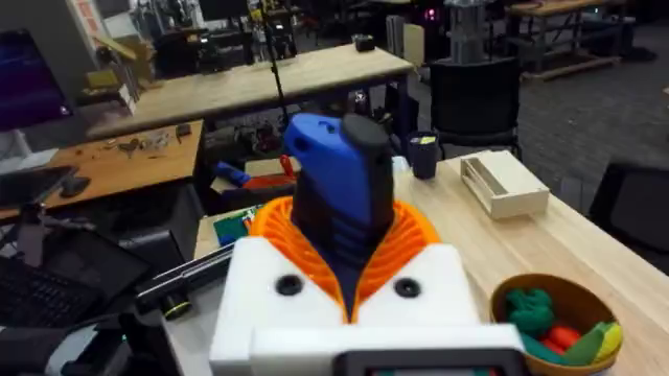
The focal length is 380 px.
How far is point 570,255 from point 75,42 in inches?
132.52

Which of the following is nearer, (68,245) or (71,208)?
(68,245)

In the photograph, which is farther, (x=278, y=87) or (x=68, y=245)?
(x=278, y=87)

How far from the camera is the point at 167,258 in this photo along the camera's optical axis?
145.9 centimetres

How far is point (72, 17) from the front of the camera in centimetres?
273.0

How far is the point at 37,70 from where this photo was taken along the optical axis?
159.7 cm

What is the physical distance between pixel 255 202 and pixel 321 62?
2.094 meters

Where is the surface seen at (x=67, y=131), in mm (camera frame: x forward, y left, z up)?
(2170, 1545, 292)

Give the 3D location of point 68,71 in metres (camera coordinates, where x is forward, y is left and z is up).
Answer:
(2.799, 1.986, 0.815)

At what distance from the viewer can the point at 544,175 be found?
100.41 inches

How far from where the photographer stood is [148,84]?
2961 millimetres

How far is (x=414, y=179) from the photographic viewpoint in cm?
95.8

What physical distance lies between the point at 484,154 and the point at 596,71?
4.255 metres

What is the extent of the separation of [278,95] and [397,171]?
62.12 inches

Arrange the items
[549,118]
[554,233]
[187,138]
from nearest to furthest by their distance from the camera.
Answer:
[554,233] → [187,138] → [549,118]

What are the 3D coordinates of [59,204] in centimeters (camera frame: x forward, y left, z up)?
(135.3, 99.3, -7.8)

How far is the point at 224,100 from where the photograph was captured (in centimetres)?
239.9

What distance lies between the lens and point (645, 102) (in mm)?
3307

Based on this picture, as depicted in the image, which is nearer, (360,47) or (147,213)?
(147,213)

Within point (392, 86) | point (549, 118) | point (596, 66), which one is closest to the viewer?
point (392, 86)

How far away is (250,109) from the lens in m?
2.363

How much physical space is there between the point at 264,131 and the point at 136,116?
109.8cm

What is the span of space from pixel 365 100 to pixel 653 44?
405.4cm
